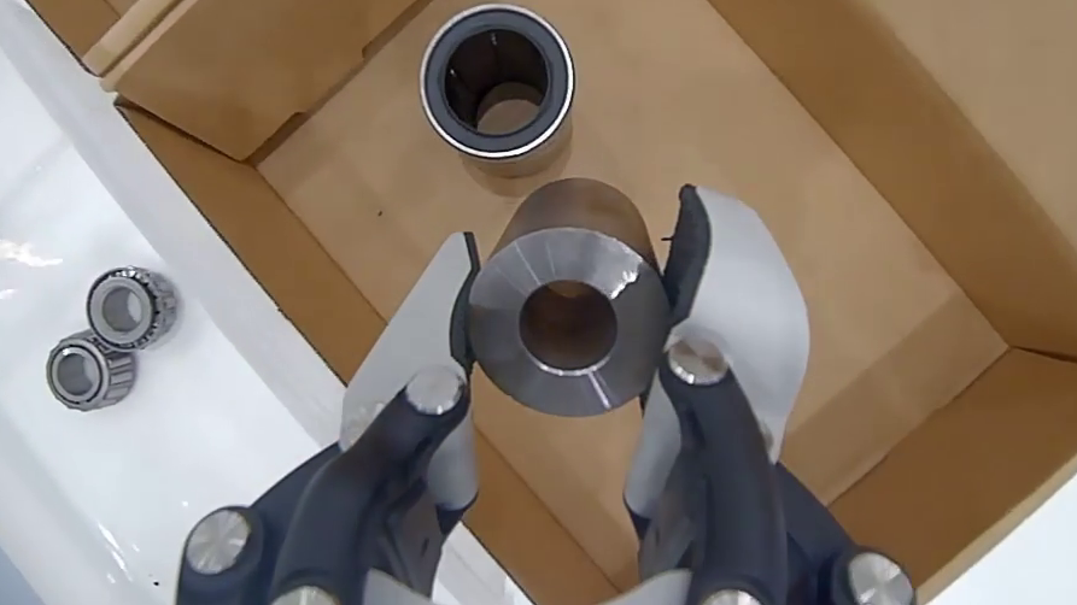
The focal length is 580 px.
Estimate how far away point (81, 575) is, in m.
0.27
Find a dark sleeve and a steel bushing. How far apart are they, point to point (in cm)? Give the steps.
Dark sleeve: pixel (498, 82), depth ≈ 22.8 cm
Steel bushing: pixel (565, 317), depth ≈ 11.4 cm
Gap across the image ≈ 8.0 cm
Depth gap = 22.8 - 11.4 = 11.4 cm
Total distance = √(gap across the image² + depth gap²) = √(8.0² + 11.4²) = 13.9 cm
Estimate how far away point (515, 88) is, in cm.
23.6
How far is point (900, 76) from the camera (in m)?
0.18
